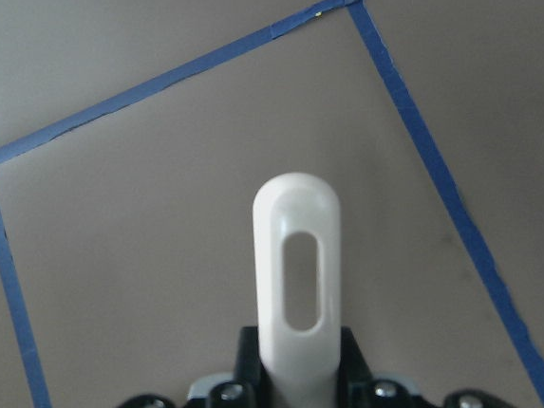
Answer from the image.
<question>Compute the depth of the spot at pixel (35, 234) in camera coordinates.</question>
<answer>Maybe 254 millimeters.</answer>
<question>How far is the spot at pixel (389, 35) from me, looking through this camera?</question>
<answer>Looks like 248 millimeters.</answer>
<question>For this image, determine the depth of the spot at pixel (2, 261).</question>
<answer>The camera is 255 millimeters from the spot at pixel (2, 261).</answer>
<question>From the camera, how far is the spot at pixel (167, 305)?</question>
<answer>I'd estimate 239 millimeters.</answer>
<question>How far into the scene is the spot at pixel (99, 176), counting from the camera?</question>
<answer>Close to 256 millimeters.</answer>
